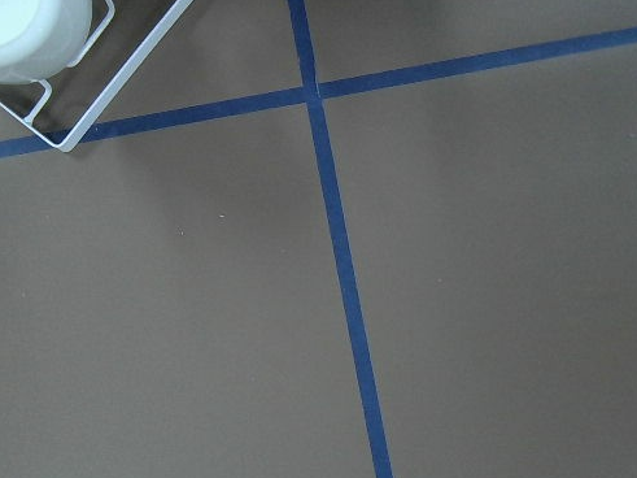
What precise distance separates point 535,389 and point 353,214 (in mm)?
151

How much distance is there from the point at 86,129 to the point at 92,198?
0.041 m

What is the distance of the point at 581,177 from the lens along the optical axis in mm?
373

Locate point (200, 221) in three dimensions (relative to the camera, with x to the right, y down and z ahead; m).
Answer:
(-0.071, -0.011, 0.360)

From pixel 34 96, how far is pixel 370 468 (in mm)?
299

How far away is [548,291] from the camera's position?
0.369 meters

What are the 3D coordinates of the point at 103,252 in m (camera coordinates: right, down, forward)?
(-0.129, 0.008, 0.356)

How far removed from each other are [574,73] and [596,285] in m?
0.129

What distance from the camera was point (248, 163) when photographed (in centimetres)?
36.3

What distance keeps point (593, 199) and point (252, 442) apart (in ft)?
0.826

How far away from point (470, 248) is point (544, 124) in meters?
0.088

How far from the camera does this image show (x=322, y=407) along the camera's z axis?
14.11 inches

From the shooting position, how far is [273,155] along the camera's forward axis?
364 millimetres

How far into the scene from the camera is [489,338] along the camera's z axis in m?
0.366

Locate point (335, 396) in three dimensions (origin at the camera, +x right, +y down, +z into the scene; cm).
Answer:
(1.0, 9.4, 35.9)

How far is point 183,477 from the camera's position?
0.352 metres

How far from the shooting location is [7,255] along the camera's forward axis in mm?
352

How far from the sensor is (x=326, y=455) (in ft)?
1.171
